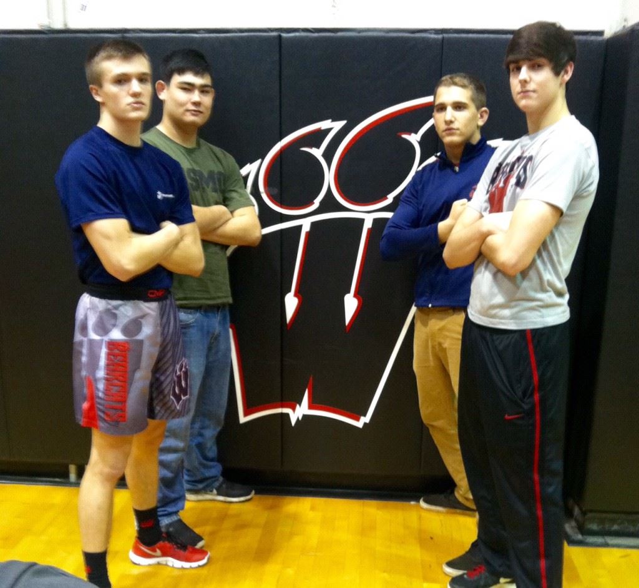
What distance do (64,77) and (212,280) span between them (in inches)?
39.7

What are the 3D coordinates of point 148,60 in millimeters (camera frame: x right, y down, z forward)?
(-495, -673, 1758)

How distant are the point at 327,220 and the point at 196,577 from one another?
1415 mm

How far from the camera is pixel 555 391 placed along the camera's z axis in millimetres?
1661

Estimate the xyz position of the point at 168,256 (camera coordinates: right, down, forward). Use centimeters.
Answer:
(-45, -11, 180)

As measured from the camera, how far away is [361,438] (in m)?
2.62

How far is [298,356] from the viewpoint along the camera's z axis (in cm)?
258

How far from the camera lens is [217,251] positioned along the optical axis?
7.74 feet

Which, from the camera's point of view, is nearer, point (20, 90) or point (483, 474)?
point (483, 474)

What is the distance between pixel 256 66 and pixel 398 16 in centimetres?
64

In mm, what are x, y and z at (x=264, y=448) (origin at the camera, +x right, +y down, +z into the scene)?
(-241, 674, 2654)

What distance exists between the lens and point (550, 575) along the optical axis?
170cm

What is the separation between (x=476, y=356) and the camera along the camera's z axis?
1.75 m

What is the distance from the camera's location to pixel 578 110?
233 centimetres

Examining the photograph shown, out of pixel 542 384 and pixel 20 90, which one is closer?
pixel 542 384

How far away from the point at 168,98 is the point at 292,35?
0.54 meters

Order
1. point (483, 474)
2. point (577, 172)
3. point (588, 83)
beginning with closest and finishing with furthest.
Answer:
point (577, 172)
point (483, 474)
point (588, 83)

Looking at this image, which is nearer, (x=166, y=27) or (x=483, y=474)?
(x=483, y=474)

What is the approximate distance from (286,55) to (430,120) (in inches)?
24.2

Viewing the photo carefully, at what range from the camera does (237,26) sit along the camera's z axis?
2.54m

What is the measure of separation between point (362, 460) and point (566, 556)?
862 mm

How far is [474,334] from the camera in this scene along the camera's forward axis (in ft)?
5.78

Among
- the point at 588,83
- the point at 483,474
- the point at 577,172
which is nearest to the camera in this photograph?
the point at 577,172
